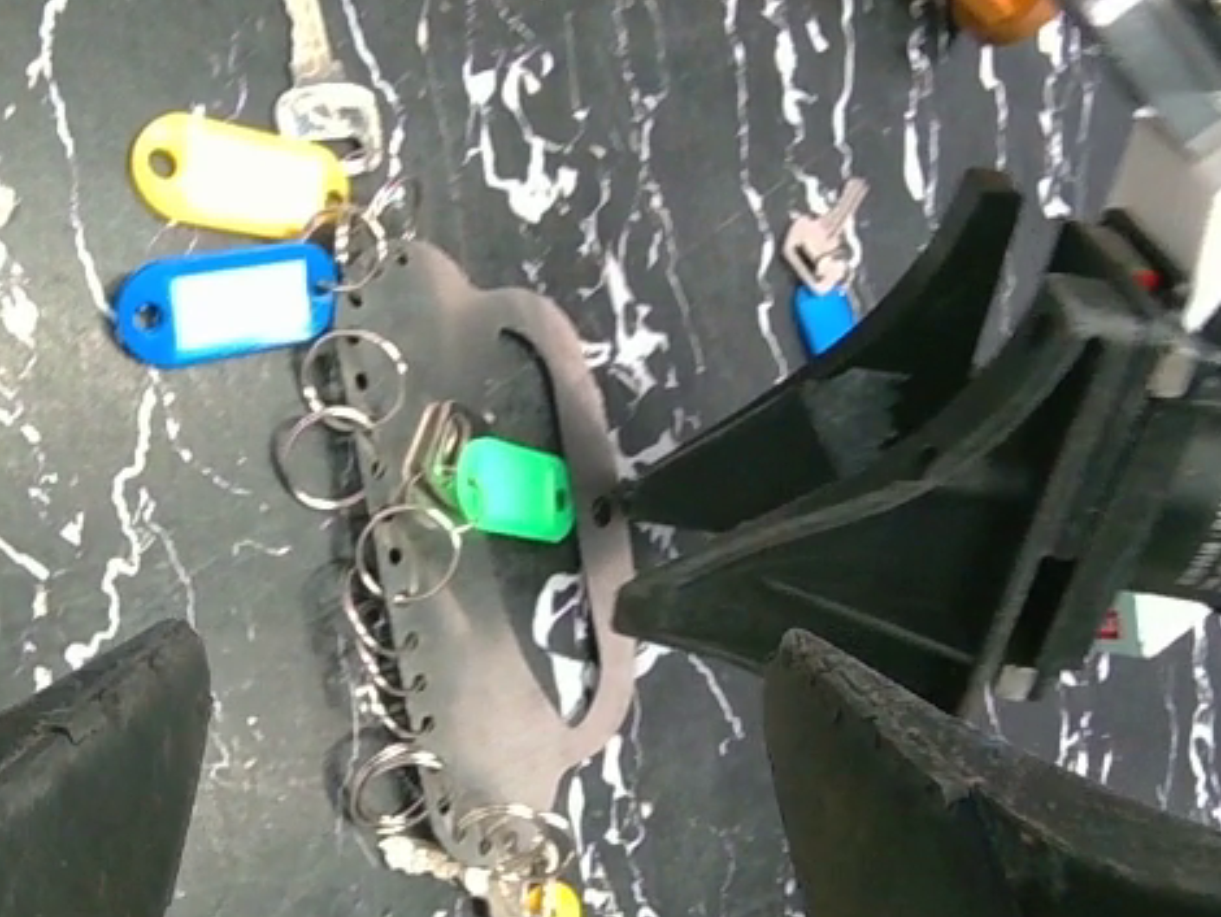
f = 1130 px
(1) Determine the physical width of the green key at pixel (507,484). Reply in plain English.
Solution: roughly 0.023 meters
(2) Does the yellow key at pixel (224,177) measure less than 0.012 meters from side to side?
Solution: No.
(3) Measure the width of the blue tag at pixel (209,307) from the image. Reply in plain English.
Solution: That'd be about 0.021 meters.
(4) Which is closer to where the photo was taken from, the blue tag at pixel (209,307) or the green key at pixel (507,484)? Reply in plain English.
Solution: The blue tag, by the look of it.
(5) Next: overall length of the blue tag at pixel (209,307). Reply in plain English.
Solution: Maybe 0.047 meters.
